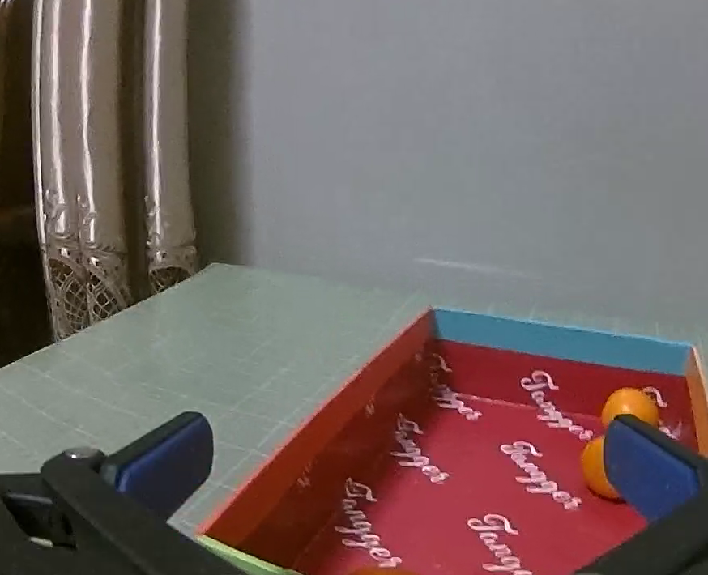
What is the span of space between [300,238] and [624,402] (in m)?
0.451

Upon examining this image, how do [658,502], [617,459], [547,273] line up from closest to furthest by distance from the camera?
1. [658,502]
2. [617,459]
3. [547,273]

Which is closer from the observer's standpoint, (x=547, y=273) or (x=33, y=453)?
(x=33, y=453)

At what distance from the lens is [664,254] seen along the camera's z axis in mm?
517

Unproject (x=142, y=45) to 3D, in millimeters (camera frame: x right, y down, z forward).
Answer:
(-243, -267, 609)

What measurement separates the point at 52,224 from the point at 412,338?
49.3cm

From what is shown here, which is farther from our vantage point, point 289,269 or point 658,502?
point 289,269

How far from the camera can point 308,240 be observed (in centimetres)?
68.5

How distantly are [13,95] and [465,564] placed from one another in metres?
0.749

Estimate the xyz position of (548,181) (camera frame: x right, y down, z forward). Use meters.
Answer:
(0.186, -0.102, 0.552)

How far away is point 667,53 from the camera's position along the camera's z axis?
46.8 centimetres

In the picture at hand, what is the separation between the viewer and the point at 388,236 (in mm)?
641

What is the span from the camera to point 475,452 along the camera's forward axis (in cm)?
31.9

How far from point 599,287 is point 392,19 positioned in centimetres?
34.4

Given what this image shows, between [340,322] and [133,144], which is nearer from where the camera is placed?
[340,322]

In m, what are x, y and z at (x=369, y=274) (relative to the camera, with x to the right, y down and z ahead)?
(0.017, -0.014, 0.663)

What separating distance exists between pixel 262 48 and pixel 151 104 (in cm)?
14.1

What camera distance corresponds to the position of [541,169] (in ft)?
1.810

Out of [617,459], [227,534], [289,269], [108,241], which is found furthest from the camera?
[289,269]

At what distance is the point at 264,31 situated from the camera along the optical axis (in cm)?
64.2

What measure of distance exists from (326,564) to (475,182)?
43.3 cm

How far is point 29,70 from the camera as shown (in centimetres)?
66.9

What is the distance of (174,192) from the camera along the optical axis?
651mm
